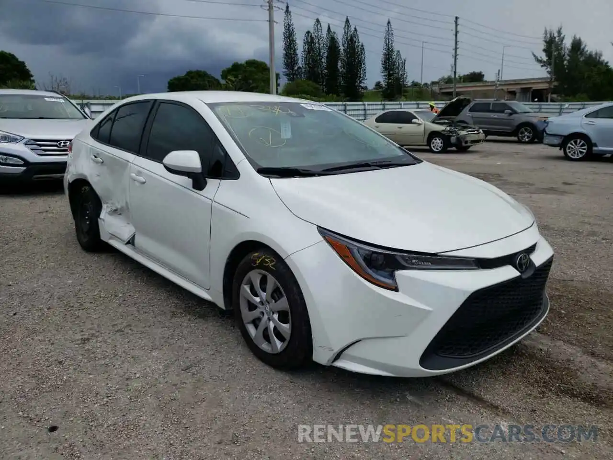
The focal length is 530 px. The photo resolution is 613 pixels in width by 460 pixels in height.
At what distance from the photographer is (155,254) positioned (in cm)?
390

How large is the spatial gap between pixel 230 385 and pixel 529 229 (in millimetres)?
1901

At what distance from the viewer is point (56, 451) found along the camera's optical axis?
7.79 feet

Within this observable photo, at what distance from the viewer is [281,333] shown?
9.46 feet

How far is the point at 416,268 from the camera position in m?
2.51

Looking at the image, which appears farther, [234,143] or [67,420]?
[234,143]

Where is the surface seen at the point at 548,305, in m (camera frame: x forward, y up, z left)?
(3.23, -0.46, -1.47)

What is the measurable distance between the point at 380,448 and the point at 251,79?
7838cm

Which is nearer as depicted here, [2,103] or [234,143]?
[234,143]

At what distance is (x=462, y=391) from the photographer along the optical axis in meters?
2.86

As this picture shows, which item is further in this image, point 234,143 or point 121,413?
point 234,143

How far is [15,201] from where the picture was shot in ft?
25.9

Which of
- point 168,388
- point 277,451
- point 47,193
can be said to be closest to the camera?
point 277,451

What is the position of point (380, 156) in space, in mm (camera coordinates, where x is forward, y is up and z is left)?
(3799, 523, -530)

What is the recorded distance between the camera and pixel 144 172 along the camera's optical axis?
3.94 meters

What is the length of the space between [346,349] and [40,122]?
24.9 feet

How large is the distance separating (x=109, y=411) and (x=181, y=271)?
1164mm

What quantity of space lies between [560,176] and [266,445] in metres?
10.2

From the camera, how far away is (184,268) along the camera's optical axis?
3.59m

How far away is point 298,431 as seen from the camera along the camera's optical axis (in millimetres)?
2531

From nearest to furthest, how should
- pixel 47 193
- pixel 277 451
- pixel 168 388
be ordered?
pixel 277 451, pixel 168 388, pixel 47 193

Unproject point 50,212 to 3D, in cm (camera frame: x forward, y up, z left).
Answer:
(712, 24, 344)

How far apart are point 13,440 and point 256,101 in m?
2.65
